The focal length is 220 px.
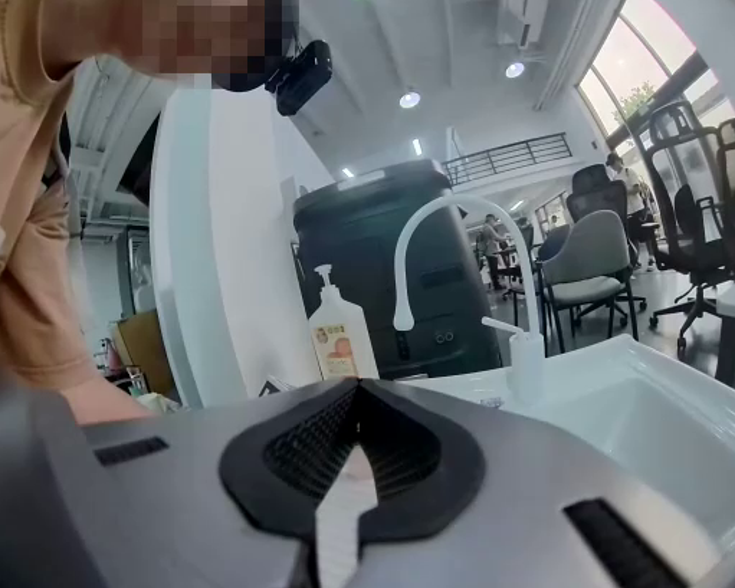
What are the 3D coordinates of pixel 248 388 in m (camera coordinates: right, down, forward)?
(-0.224, 0.183, 0.365)

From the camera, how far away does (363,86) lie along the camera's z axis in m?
3.53

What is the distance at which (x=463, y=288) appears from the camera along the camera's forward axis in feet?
1.86

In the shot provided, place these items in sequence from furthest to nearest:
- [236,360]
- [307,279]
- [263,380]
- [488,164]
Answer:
[488,164]
[307,279]
[263,380]
[236,360]

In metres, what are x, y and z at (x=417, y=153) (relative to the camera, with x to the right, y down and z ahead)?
(1.363, -3.726, 5.016)

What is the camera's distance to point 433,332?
57.5 cm

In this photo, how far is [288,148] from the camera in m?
2.28

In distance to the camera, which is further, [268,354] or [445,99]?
[445,99]

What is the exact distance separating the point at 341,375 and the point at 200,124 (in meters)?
0.65

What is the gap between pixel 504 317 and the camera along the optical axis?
2389 millimetres

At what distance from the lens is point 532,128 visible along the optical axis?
12.179 ft

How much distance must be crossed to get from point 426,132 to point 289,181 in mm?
4586

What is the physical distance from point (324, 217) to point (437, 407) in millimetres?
604

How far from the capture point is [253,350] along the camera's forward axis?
0.40m

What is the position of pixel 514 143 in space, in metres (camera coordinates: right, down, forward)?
(3.631, -3.616, 3.999)

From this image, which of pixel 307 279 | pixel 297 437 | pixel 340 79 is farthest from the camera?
pixel 340 79

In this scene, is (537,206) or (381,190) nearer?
(381,190)

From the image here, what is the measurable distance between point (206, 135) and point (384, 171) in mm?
440

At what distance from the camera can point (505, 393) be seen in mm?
347

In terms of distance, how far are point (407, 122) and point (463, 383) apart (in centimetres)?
591.9

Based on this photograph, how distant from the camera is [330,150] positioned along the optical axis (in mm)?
4889

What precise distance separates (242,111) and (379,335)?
2.439 feet
